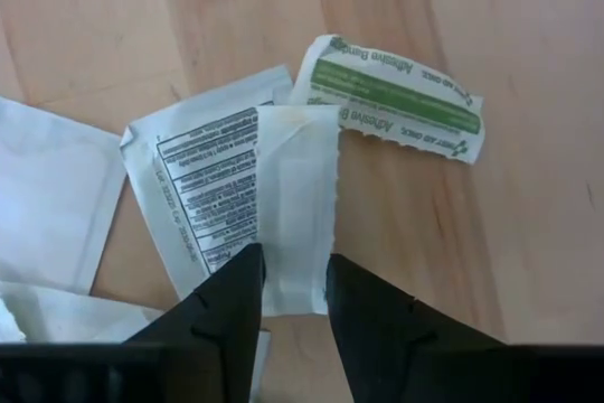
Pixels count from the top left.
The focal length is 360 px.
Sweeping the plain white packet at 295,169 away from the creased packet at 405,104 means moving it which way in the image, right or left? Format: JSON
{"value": "left"}
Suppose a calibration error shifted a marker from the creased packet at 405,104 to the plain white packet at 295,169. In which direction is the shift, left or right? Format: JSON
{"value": "left"}
